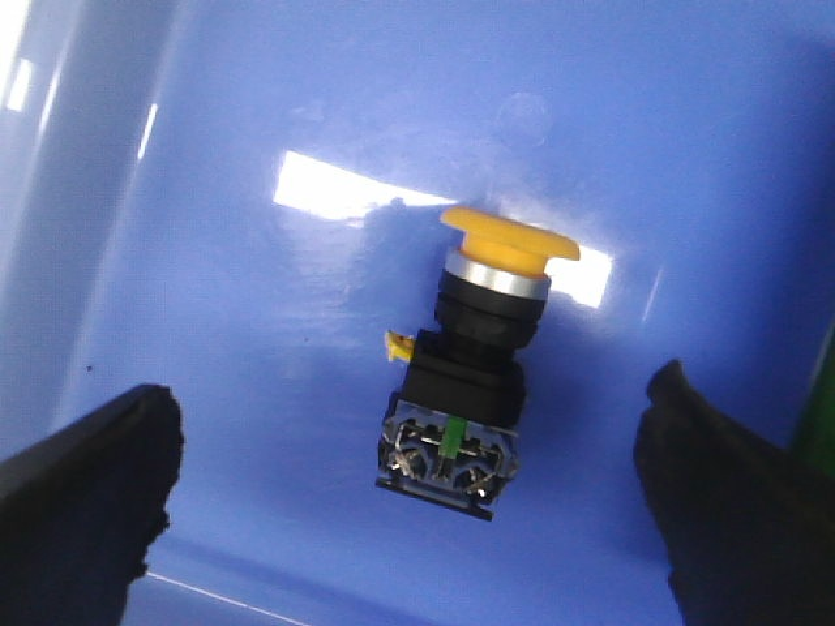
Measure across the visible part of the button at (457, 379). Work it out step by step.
Real size ≈ 7.7 cm
Endpoints: (426, 499), (501, 217)
Apparent size = sqrt((501 - 426)^2 + (499 - 217)^2) = 292 px
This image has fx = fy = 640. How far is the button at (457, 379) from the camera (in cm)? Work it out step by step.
Depth = focal length * real size / apparent size = 640 * 7.7 / 292 = 16.9 cm
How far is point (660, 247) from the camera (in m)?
0.187
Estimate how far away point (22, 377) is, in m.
0.183
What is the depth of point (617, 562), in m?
0.196
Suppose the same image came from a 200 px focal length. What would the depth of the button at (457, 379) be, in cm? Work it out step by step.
Depth = focal length * real size / apparent size = 200 * 7.7 / 292 = 5.3 cm
